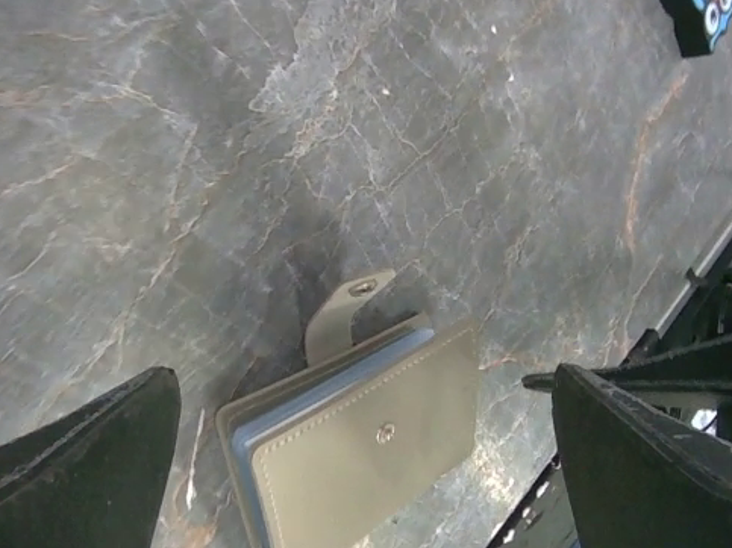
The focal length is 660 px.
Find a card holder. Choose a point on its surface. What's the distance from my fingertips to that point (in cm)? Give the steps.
Where the fingertips would meet: at (362, 380), depth ~ 14.9 cm
Card holder: at (344, 439), depth ~ 22.2 cm
Ahead = object depth - fingertip depth = 22.2 - 14.9 = 7.3 cm
Right of the fingertips ~ -0.7 cm
Down from the fingertips ~ 2.9 cm
Distance = sqrt(ahead**2 + right**2 + down**2) = sqrt(7.3**2 + (-0.7)**2 + 2.9**2) = 7.9 cm
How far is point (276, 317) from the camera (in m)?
0.239
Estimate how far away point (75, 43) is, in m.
0.186
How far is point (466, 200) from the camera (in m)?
0.296
